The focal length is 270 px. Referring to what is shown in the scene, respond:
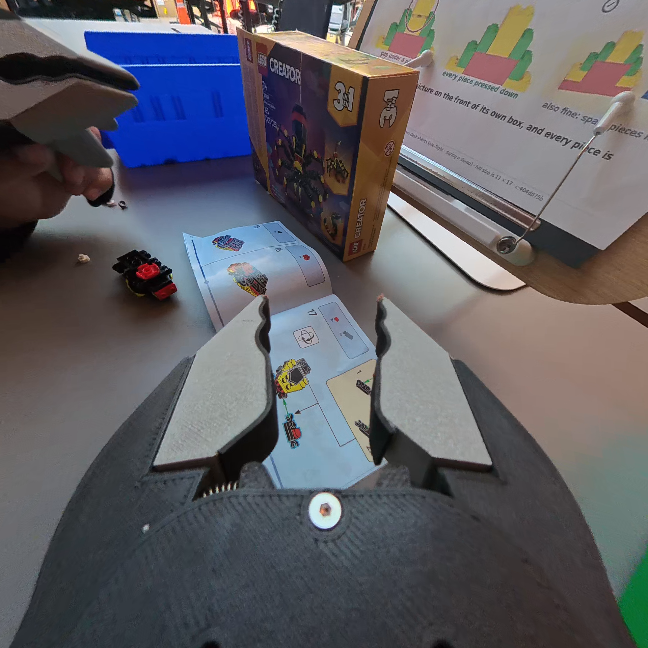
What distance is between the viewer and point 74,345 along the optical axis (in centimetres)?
19.7

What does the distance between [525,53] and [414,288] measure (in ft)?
0.57

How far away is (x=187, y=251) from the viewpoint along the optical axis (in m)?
0.25

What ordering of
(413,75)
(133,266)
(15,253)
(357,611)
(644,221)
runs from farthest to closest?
(15,253) → (133,266) → (413,75) → (644,221) → (357,611)

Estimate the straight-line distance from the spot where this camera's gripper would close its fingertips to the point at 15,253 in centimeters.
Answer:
30.8

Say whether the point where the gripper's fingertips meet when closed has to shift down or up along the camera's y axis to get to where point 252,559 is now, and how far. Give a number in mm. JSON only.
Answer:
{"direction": "down", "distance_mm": 52}

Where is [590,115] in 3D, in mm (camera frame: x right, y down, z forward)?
(161, -126, 164)

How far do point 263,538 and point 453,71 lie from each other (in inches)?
12.28

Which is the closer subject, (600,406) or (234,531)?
(234,531)

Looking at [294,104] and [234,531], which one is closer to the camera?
[234,531]

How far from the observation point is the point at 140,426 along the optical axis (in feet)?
0.23

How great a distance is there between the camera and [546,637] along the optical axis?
0.122 ft

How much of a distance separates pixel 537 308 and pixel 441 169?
5.99 inches

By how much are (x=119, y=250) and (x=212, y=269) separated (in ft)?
0.37

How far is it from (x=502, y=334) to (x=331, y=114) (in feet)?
0.71

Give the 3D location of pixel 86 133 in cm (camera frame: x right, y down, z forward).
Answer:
(-15.1, -12.1, 17.2)

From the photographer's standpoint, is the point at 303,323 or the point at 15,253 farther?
the point at 15,253

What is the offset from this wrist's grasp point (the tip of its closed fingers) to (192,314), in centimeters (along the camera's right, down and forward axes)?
(-10.6, 0.6, 6.8)

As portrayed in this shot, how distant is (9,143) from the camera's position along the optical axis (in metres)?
0.16

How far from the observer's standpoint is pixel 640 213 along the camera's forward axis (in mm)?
153

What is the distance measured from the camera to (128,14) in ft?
6.75

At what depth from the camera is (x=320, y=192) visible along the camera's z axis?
249 millimetres

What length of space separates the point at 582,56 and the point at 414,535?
0.27 metres

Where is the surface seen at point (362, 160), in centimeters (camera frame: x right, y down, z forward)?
(2.9, -12.0, 19.9)

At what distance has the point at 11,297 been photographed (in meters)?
0.22

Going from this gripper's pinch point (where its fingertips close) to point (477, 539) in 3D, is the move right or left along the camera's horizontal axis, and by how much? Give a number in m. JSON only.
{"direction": "right", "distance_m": 0.027}

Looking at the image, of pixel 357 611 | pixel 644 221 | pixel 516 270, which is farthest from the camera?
pixel 516 270
